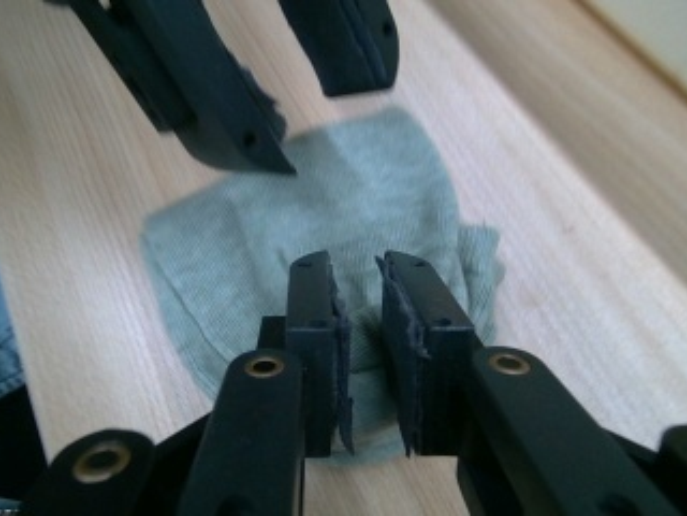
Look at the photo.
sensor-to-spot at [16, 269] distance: 144 mm
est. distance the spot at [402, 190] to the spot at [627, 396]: 79 mm
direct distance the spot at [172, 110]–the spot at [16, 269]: 102 mm
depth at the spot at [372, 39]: 99 mm
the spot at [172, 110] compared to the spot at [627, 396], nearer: The spot at [172, 110]
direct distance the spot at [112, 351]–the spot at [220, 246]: 51 mm
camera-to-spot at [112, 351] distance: 133 mm
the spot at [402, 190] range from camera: 118 mm
